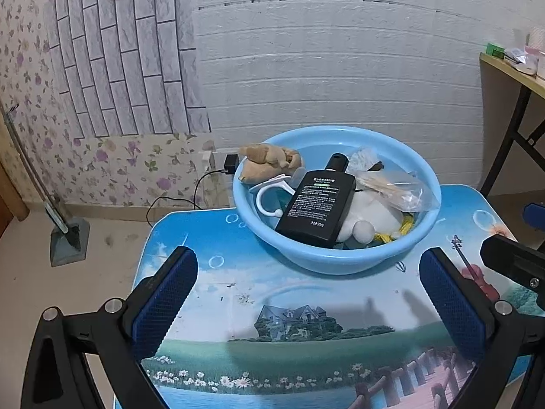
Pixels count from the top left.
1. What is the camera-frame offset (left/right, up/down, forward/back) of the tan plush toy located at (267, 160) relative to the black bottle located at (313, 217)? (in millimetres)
left 52 mm, up 56 mm and forward 55 mm
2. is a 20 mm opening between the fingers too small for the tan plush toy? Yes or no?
yes
